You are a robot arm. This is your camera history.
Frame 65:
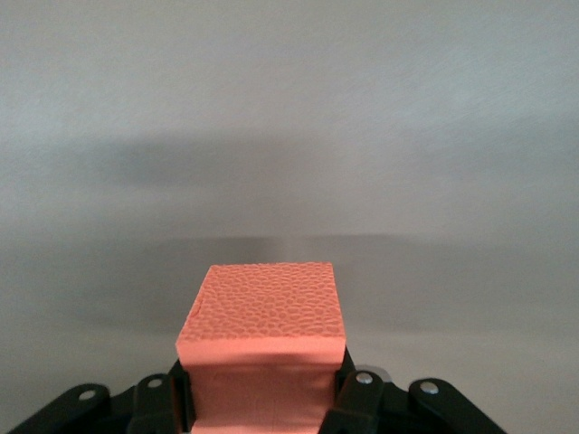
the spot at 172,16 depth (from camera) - 21.8 centimeters.
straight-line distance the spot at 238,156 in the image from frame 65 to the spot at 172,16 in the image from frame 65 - 9.6 centimeters.
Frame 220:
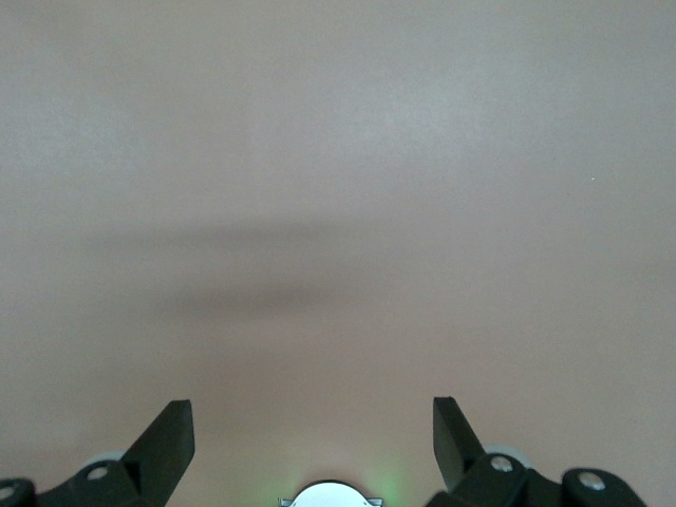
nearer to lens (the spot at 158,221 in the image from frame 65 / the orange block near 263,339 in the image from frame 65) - The orange block near 263,339 in the image from frame 65.
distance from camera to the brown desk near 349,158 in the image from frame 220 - 60.3 centimeters.
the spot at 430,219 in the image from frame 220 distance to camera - 61.9 centimeters.
